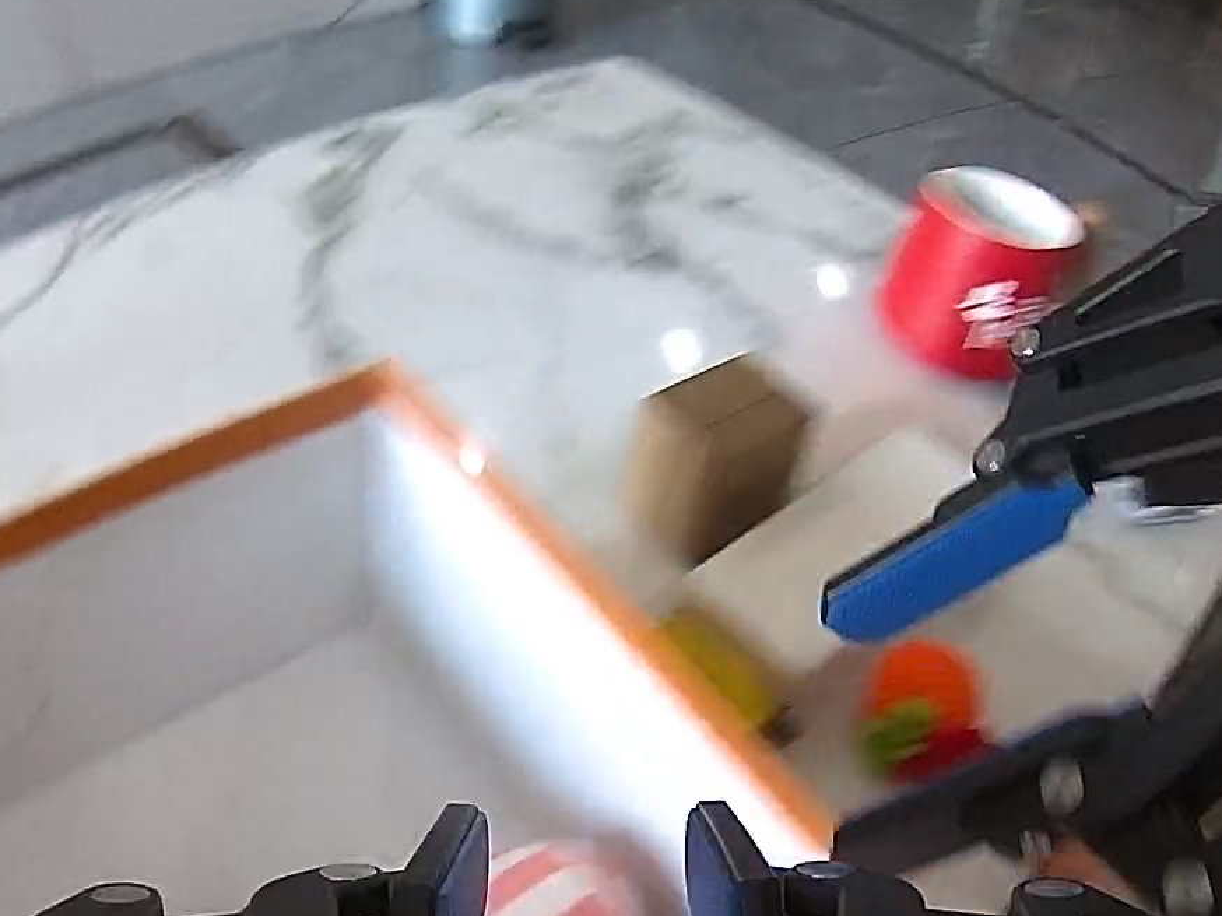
Locate the orange-edged white storage box at (x=231, y=663) first; is the brown cardboard box at (x=720, y=437) on its left or right side in the image?
Answer: Right
With an aperture of 5.9 cm, is the gripper too narrow for the brown cardboard box at (x=720, y=437)?
Answer: Yes
If someone slid the orange-edged white storage box at (x=231, y=663) over to the brown cardboard box at (x=720, y=437), would it travel up or down in the frame?
Answer: Up
